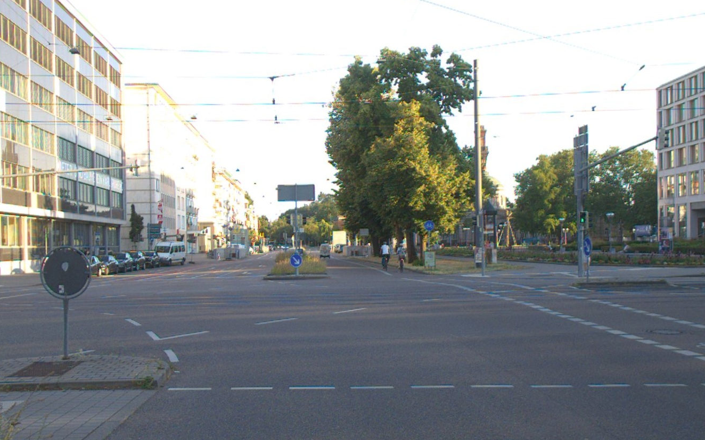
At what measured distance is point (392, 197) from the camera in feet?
195

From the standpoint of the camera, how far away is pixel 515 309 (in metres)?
20.0

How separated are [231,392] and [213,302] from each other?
14616 millimetres

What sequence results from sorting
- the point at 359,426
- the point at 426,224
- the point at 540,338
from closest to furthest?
1. the point at 359,426
2. the point at 540,338
3. the point at 426,224

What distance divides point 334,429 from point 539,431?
5.88ft

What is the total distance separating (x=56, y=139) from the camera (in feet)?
238

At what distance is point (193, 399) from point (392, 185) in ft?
171

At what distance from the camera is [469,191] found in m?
62.2

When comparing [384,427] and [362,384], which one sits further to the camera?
[362,384]

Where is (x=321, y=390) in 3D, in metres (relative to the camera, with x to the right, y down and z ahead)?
(-0.35, 1.81, 9.56)

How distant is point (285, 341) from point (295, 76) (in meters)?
8.75

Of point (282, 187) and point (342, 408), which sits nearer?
point (342, 408)

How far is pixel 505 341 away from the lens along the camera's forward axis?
47.0ft

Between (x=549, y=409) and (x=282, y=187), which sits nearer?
(x=549, y=409)

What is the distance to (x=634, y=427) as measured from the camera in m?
7.72

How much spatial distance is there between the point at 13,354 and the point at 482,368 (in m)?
7.25

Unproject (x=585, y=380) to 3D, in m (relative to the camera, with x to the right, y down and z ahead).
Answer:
(2.79, 1.83, 10.33)

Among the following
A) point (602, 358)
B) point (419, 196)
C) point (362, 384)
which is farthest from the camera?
point (419, 196)

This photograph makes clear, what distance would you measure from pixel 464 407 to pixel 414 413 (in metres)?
0.63

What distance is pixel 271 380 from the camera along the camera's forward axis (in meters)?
10.3

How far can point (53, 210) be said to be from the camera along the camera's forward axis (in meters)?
70.3

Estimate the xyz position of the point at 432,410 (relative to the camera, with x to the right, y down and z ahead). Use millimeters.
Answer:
(789, 1793, 8463)

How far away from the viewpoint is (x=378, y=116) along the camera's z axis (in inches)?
2664
